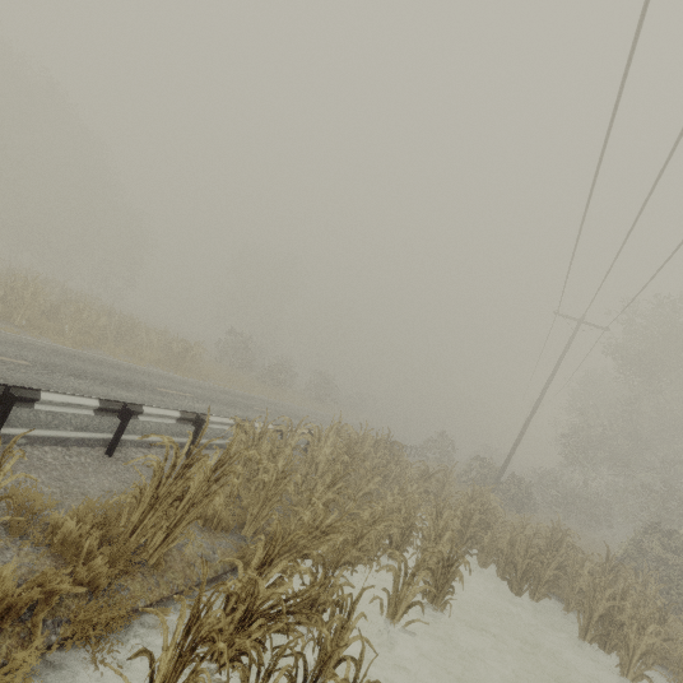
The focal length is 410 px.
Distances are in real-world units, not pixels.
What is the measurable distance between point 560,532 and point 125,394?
13449 mm

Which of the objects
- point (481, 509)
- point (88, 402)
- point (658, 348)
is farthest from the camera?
point (658, 348)

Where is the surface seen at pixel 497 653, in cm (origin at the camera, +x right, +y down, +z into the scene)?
(304, 613, 847)

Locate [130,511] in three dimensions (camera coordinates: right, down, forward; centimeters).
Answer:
(-291, 233, 554)

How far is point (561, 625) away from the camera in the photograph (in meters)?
10.8

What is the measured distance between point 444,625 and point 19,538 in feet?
26.2

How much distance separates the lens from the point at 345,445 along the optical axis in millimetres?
12015

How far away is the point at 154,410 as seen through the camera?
7.97 metres

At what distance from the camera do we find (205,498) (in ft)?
15.5

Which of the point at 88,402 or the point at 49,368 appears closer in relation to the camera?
the point at 88,402

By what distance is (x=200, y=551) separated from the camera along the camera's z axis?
18.6ft

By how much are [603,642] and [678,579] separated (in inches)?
270

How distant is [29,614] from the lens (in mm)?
3487

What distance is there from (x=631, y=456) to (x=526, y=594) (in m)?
20.1

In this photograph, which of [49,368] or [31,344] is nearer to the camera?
[49,368]

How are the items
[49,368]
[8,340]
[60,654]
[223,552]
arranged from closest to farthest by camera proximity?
[60,654]
[223,552]
[49,368]
[8,340]

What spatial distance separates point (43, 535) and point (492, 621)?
9.43 m

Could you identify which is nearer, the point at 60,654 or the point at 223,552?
the point at 60,654
